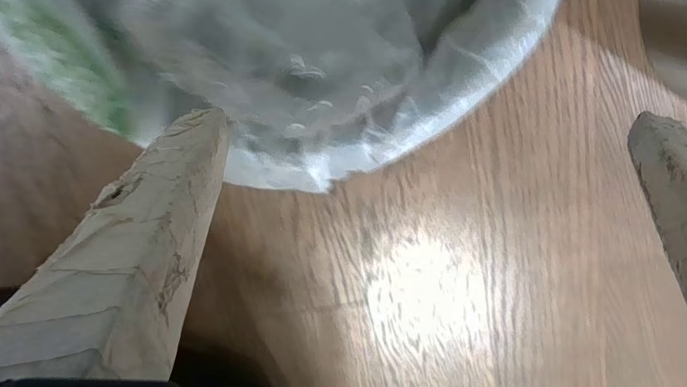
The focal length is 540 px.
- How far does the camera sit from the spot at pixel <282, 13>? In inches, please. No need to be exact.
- 8 in
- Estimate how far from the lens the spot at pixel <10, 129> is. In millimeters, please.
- 546 mm
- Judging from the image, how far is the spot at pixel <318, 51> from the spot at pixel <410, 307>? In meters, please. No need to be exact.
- 0.45 m
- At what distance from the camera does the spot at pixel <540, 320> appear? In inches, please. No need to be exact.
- 23 in
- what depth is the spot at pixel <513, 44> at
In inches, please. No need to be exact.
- 7 in
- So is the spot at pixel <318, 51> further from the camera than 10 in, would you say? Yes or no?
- no
